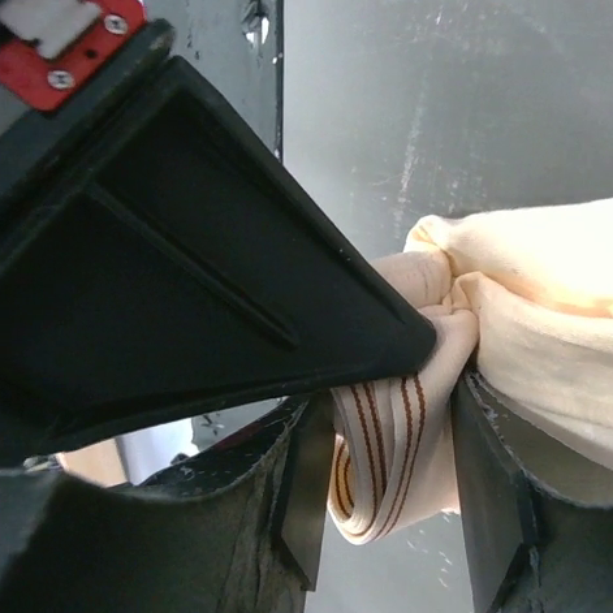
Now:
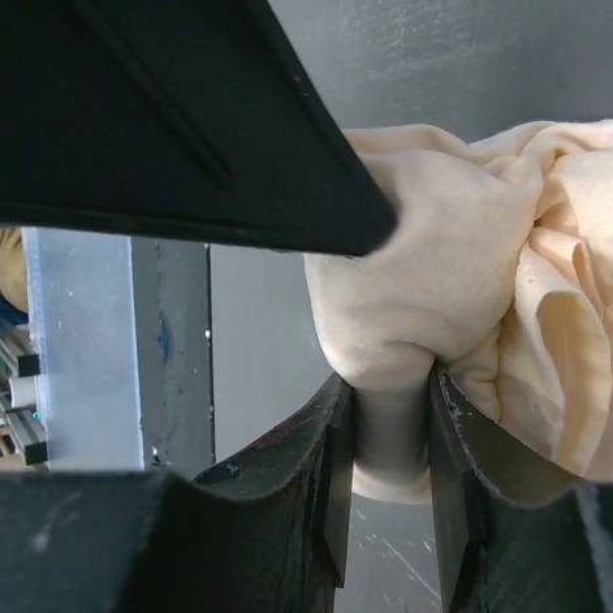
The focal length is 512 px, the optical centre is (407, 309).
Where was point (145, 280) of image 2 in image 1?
hidden
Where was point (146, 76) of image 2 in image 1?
moved
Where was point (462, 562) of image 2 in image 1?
on the gripper
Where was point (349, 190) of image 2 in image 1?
moved
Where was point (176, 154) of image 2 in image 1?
moved
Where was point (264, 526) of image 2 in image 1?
on the gripper
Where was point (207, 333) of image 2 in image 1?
hidden
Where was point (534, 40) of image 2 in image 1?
out of view
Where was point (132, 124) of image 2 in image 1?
moved
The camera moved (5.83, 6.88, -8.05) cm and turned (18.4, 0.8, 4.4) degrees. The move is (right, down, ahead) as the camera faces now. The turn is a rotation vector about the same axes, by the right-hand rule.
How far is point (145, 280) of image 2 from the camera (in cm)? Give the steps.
Same point in image 1: hidden, so can't triangulate
Depth by eye ≈ 35.6 cm
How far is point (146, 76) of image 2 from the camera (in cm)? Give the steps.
Same point in image 1: it moved, so can't triangulate
Depth by eye ≈ 7.5 cm
